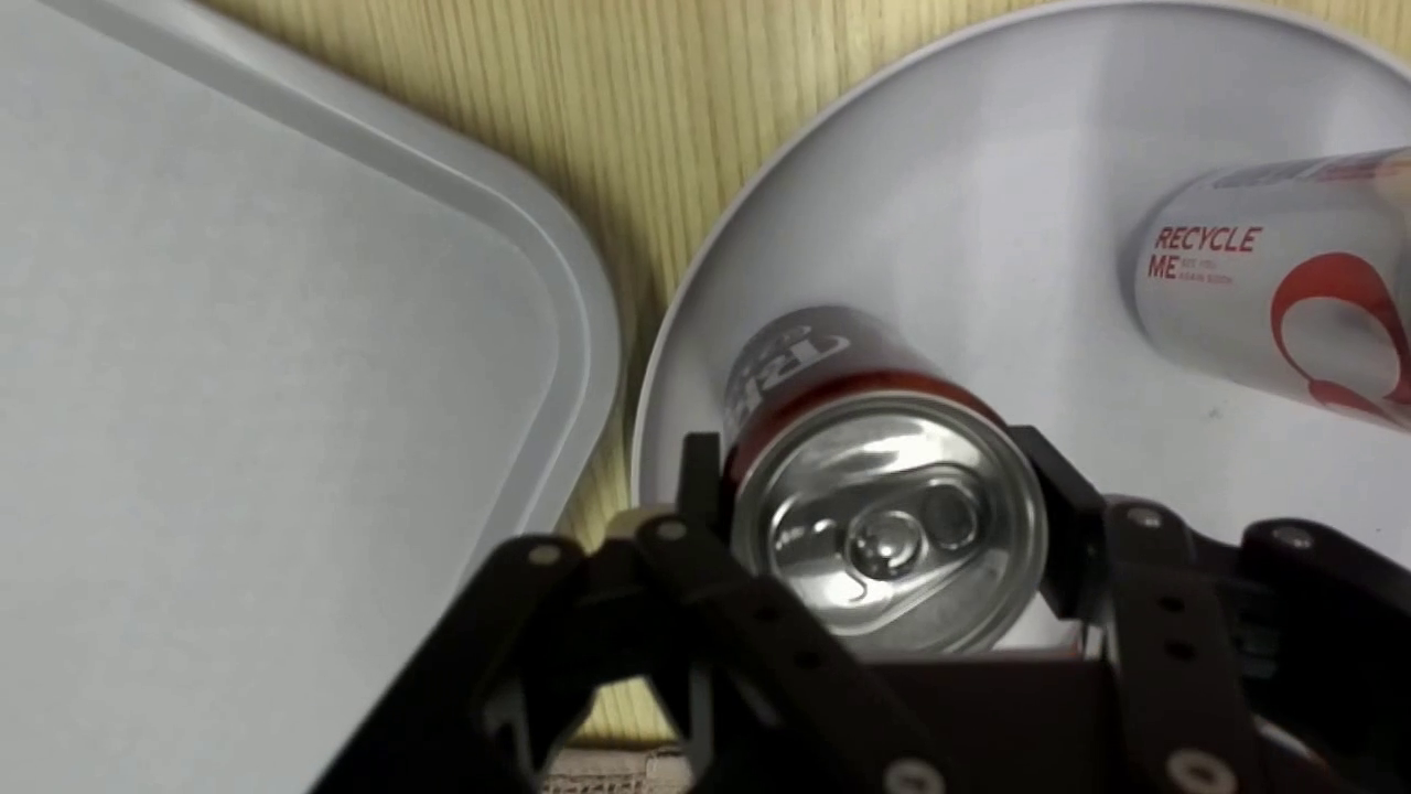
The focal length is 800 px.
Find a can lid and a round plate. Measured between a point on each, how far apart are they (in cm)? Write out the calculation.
Can lid: at (889, 511), depth ≈ 14.1 cm
Round plate: at (948, 211), depth ≈ 22.6 cm
Offset in the image plane ≈ 7.9 cm
Depth offset = 22.6 − 14.1 = 8.5 cm
Straight-line distance = √(offset in the image plane² + depth offset²) = √(7.9² + 8.5²) = 11.6 cm
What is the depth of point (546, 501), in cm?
23.0
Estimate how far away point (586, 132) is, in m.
0.225
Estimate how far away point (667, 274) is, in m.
0.233
